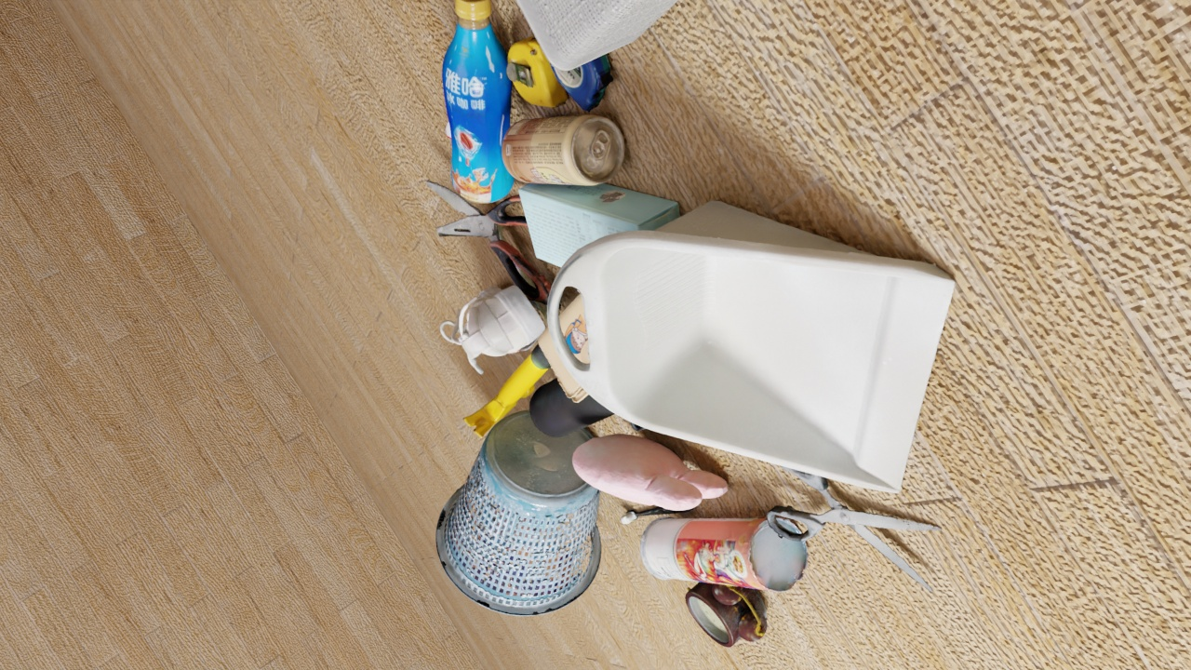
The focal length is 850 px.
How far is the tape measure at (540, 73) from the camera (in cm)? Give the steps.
Opposite edges: (515, 42), (552, 107)
Real size across the view: about 6.6 cm
Apparent size = sqrt((552 - 515)^2 + (107 - 42)^2) = 75 px
Depth = focal length * real size / apparent size = 850 * 6.6 / 75 = 74.8 cm
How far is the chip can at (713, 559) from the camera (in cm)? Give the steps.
Opposite edges: (641, 542), (807, 558)
Real size across the view: about 17.4 cm
Apparent size = sqrt((807 - 641)^2 + (558 - 542)^2) = 167 px
Depth = focal length * real size / apparent size = 850 * 17.4 / 167 = 88.6 cm
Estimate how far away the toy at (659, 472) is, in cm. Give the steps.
Opposite edges: (581, 444), (723, 495)
Real size across the view: about 15.7 cm
Apparent size = sqrt((723 - 581)^2 + (495 - 444)^2) = 151 px
Depth = focal length * real size / apparent size = 850 * 15.7 / 151 = 88.4 cm
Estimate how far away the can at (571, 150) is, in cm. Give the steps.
Opposite edges: (502, 150), (625, 150)
Real size across the view: about 10.8 cm
Apparent size = 625 - 502 = 123 px
Depth = focal length * real size / apparent size = 850 * 10.8 / 123 = 74.6 cm
